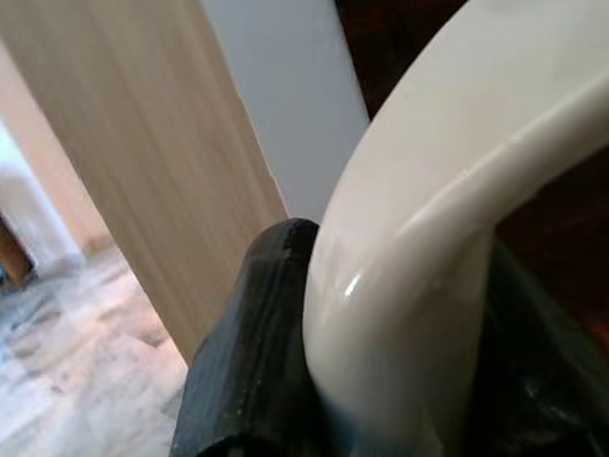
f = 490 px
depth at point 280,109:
57.9 cm.
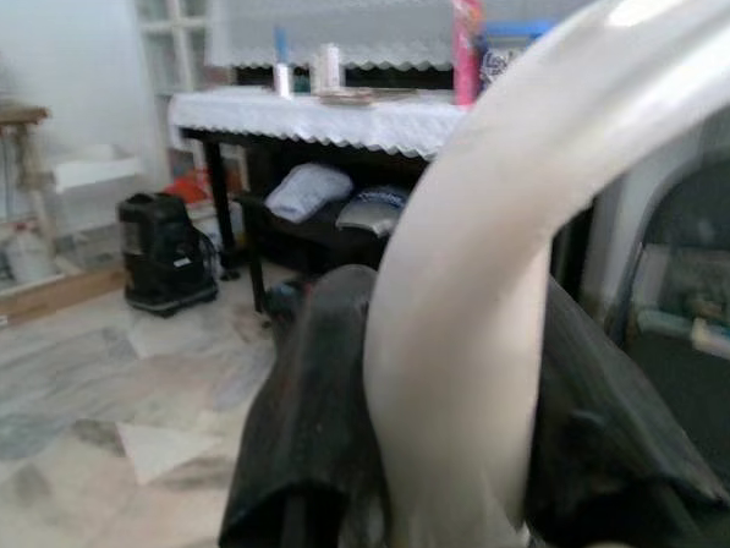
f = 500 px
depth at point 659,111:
6.9 cm.
